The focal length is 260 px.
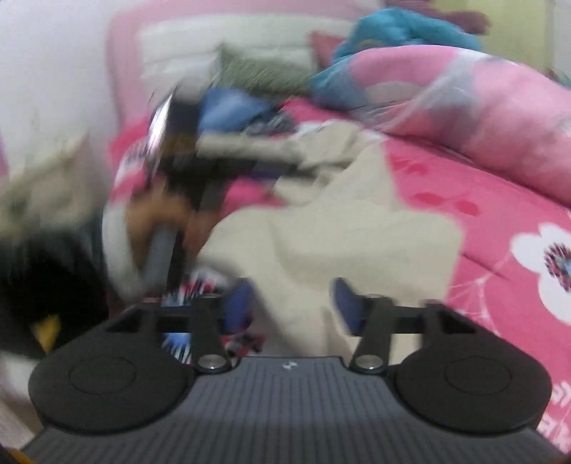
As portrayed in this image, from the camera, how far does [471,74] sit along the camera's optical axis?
436 millimetres

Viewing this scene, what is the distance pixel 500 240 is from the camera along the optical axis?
12.40 inches

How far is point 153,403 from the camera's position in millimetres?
39

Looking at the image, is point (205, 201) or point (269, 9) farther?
point (269, 9)

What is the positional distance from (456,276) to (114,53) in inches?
51.17

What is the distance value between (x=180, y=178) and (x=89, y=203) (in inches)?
29.80

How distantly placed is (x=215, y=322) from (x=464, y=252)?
1.145 ft

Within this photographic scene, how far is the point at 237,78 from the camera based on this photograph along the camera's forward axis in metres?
0.893

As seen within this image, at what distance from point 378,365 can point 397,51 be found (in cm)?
74.3

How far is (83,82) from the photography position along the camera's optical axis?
77.3 centimetres

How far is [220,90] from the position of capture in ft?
2.490

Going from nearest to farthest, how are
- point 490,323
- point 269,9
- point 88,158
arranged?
point 490,323, point 88,158, point 269,9

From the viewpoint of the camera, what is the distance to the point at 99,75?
80.2cm

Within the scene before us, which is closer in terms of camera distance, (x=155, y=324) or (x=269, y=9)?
(x=155, y=324)

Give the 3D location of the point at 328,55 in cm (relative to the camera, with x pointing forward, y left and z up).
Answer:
(118.5, -20.4, 86.4)

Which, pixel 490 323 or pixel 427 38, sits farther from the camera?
pixel 427 38

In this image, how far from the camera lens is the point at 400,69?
55.6 centimetres

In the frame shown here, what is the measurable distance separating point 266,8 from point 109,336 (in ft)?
4.704

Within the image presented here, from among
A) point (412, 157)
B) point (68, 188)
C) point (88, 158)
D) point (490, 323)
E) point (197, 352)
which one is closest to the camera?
point (197, 352)

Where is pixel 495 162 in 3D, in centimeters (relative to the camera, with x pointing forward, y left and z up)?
(44.9, -45.7, 13.1)

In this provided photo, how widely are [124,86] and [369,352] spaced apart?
47.73 inches

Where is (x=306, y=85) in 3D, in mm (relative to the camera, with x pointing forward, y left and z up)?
(978, -66, 552)

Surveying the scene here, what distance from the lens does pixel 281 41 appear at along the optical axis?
1.096m
